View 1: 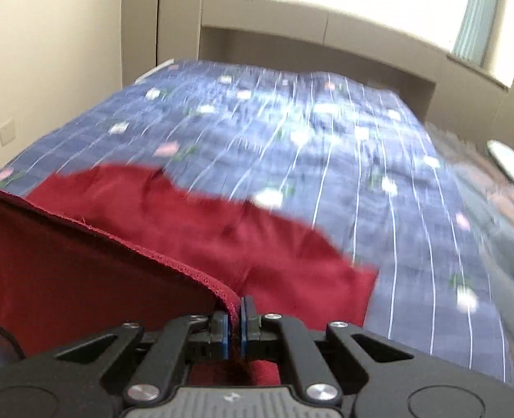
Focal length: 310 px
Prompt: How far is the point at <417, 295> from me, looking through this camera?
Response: 37.1 cm.

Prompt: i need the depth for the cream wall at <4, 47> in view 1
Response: About 83.2 cm from the camera.

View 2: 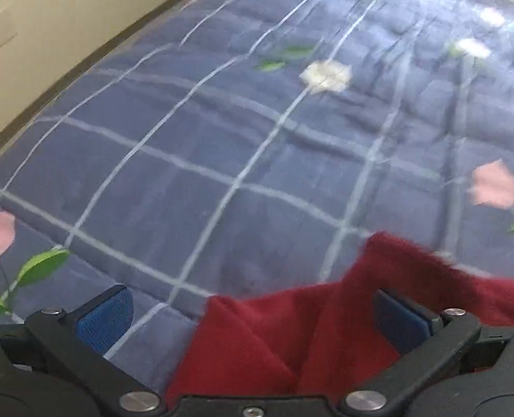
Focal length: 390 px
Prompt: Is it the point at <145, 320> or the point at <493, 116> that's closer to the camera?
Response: Looks like the point at <145, 320>.

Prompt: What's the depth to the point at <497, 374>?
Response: The point at <497, 374> sits about 6.2 cm away.

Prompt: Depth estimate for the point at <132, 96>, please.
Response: Depth: 27.1 cm.

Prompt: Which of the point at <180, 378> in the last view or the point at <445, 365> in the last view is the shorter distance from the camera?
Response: That would be the point at <445, 365> in the last view.

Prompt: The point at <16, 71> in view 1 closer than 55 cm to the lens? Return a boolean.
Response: False

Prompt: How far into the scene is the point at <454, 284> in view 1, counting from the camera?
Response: It's 39.7 cm away.

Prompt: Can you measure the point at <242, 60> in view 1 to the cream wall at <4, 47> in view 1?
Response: Approximately 149.9 cm.

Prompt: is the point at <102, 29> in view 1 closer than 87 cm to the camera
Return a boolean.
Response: False

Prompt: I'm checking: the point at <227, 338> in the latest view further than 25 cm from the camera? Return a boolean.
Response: False

